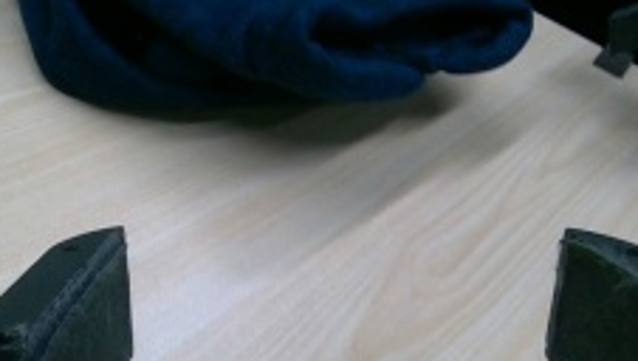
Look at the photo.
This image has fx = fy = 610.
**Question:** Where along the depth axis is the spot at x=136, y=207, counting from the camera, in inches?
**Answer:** 7.7

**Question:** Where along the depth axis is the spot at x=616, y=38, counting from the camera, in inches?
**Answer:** 14.0

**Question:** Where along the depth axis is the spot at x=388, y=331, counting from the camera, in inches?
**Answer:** 7.3

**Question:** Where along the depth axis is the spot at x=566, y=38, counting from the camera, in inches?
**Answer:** 17.1

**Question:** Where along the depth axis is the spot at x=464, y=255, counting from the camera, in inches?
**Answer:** 8.8

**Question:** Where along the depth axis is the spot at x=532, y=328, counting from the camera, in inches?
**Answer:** 8.0

